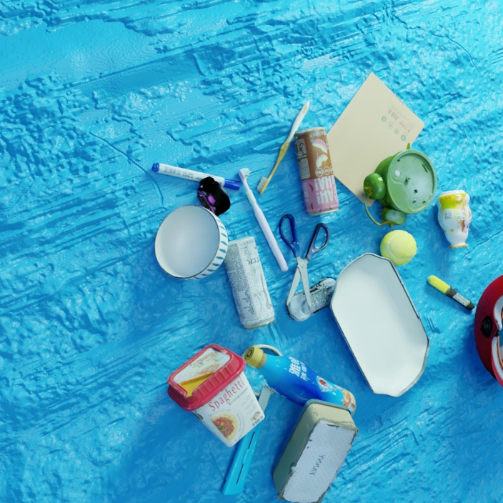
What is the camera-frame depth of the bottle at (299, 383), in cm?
109.0
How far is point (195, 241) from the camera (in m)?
0.996
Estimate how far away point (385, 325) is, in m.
1.155
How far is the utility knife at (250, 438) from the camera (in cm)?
108.4
